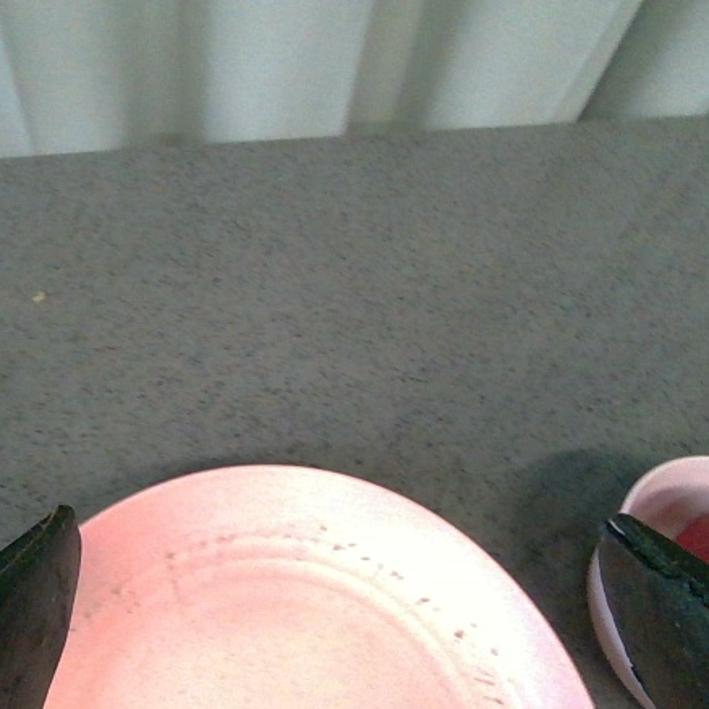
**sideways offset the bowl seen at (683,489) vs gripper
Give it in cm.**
Right 17.2 centimetres

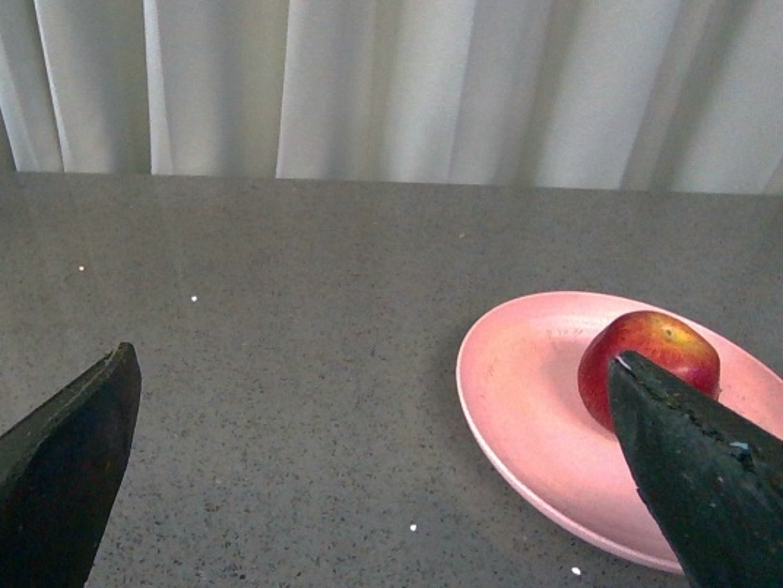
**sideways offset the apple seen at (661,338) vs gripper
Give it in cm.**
Right 20.5 centimetres

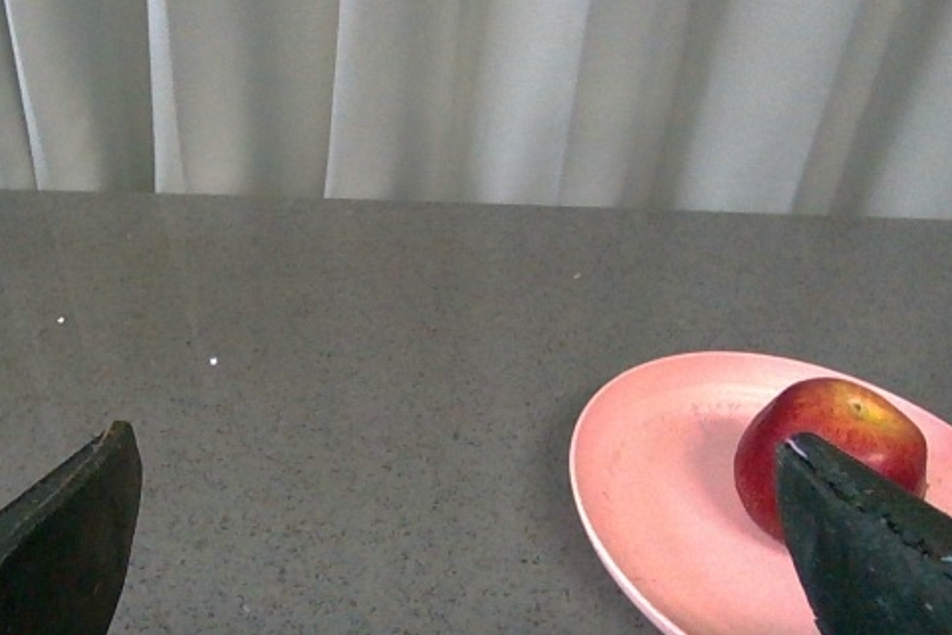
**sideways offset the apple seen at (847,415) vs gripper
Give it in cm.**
Right 20.5 centimetres

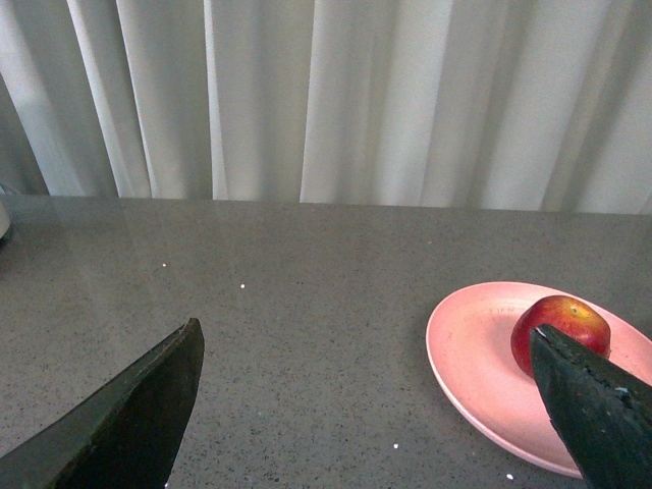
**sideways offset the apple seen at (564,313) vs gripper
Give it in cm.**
Right 20.3 centimetres

